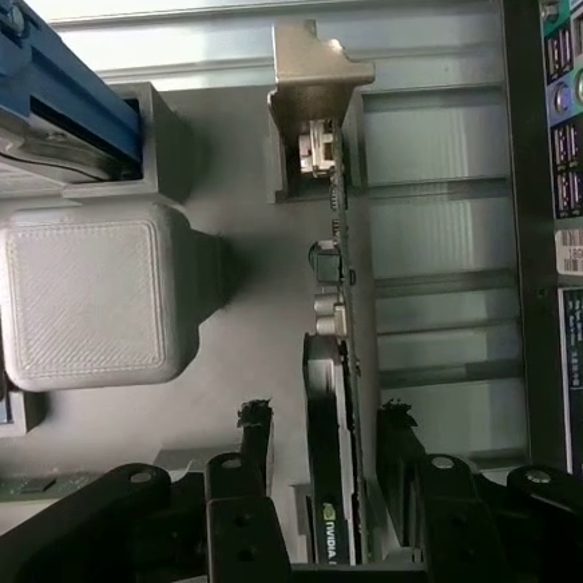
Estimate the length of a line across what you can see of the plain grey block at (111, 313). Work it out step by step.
Physical span ≈ 2.8 cm
Opposite edges: (104, 203), (116, 385)
Span in pixels = √((116 - 104)² + (385 - 203)²) = 182 px
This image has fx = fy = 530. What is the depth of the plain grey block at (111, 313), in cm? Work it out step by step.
Depth = focal length · physical span / span in pixels = 530 · 2.8 / 182 = 8.2 cm
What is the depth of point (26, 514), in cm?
21.8
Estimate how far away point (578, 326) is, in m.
0.210
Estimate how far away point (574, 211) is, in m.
0.195
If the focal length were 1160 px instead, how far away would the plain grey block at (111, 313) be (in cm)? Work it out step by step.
Depth = focal length · physical span / span in pixels = 1160 · 2.8 / 182 = 17.8 cm
